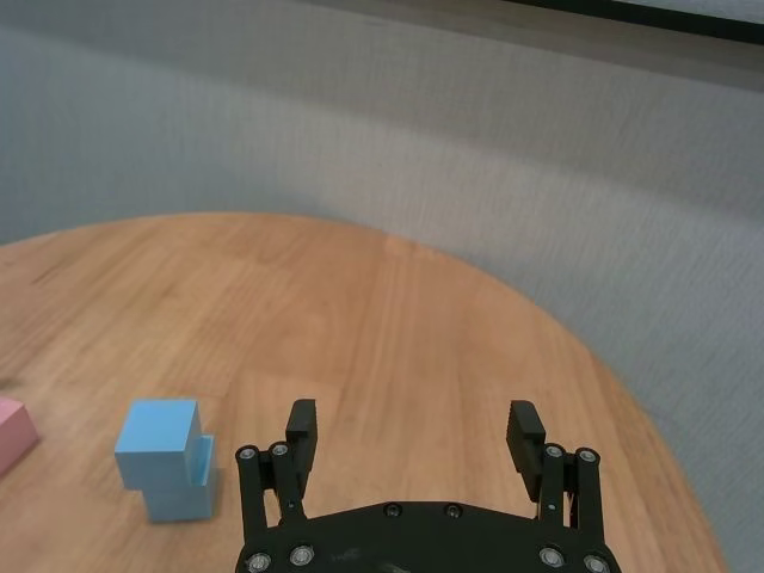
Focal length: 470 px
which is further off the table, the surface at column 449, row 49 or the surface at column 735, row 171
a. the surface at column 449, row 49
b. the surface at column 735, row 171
a. the surface at column 449, row 49
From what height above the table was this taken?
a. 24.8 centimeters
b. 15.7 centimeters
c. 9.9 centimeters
a. 24.8 centimeters
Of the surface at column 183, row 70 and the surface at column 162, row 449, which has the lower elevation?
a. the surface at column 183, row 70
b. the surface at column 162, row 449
b. the surface at column 162, row 449
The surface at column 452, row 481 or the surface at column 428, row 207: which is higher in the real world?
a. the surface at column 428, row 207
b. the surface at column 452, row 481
a. the surface at column 428, row 207
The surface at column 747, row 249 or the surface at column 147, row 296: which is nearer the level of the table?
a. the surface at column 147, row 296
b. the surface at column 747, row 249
a. the surface at column 147, row 296
